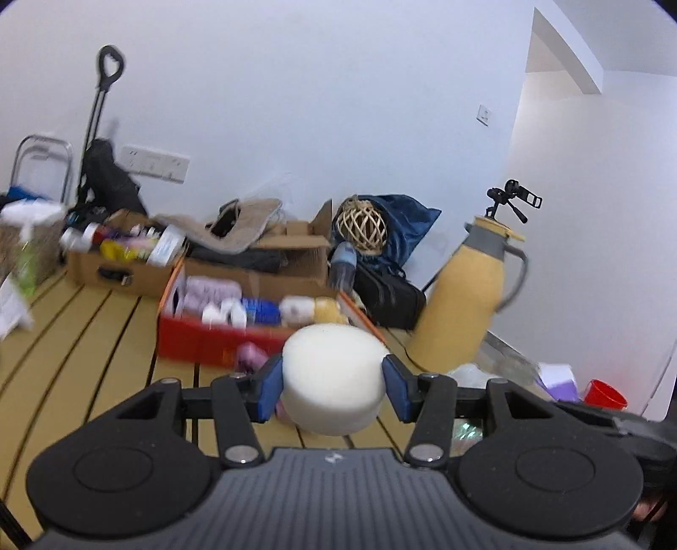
What's the depth of pixel 511,94 in this frame?
[A] 71 cm
[B] 226 cm
[C] 127 cm
[D] 403 cm
Answer: C
What depth does the camera see pixel 393,200 at?
[A] 53 cm
[B] 111 cm
[C] 232 cm
[D] 25 cm
Answer: B
Please compare pixel 264,329 and pixel 234,518 and say which is nearer to the camera.
[A] pixel 234,518
[B] pixel 264,329
Answer: A
Find the distance between pixel 303,207 and pixel 561,246.
[A] 61 cm
[B] 107 cm
[C] 187 cm
[D] 35 cm
Answer: C
What distance is there between pixel 511,94 and pixel 264,329?
[A] 268 cm
[B] 169 cm
Answer: B
In the actual world, pixel 148,201 is how far from pixel 234,518?
[A] 116 cm
[B] 187 cm
[C] 303 cm
Answer: A
